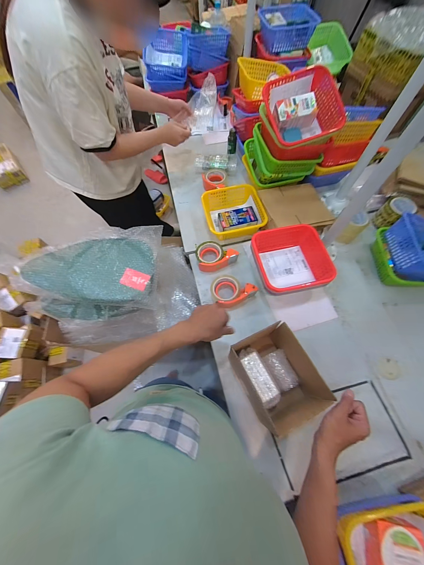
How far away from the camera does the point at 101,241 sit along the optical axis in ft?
2.544

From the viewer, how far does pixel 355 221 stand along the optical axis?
2.626 ft

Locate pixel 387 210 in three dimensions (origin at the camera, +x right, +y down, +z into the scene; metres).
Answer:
(0.659, -0.272, 0.794)

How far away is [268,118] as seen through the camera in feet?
2.356

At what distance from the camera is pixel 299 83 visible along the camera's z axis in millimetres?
702

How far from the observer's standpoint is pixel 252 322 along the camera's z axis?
701mm

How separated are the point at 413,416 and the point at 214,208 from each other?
1046mm

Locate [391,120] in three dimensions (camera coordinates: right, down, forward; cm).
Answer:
(52.6, -47.5, 61.9)

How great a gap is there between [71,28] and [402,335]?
129.9cm

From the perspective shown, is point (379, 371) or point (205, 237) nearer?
point (379, 371)

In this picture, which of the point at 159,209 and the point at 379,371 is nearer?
the point at 379,371

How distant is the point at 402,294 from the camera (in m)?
0.749

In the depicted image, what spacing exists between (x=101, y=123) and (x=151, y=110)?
0.366 m

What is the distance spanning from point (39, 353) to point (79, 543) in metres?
1.500

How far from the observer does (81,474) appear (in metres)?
0.161

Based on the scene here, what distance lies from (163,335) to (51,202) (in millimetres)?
2333

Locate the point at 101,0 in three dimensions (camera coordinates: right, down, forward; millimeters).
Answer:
(-310, -791, 592)

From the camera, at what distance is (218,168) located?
0.962m

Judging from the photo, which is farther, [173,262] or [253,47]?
[253,47]

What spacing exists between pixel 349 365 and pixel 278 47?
131.2 cm

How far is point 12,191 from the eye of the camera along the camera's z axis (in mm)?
2032

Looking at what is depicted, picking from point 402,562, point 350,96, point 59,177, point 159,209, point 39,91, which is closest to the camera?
point 402,562

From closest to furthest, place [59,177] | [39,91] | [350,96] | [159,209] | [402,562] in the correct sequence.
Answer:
[402,562] → [39,91] → [59,177] → [350,96] → [159,209]
